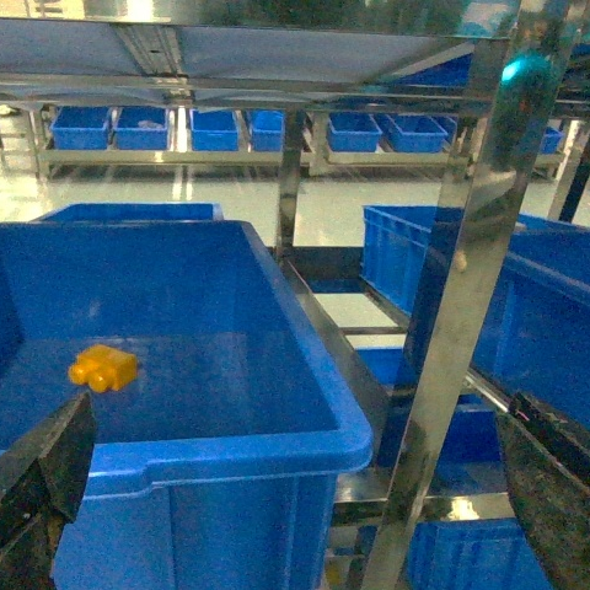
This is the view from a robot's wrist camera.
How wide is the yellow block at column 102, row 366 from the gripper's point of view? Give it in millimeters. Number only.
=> 72
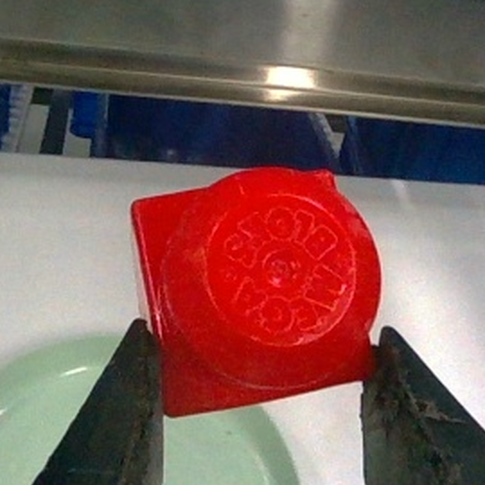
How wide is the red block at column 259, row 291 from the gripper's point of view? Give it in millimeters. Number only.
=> 32
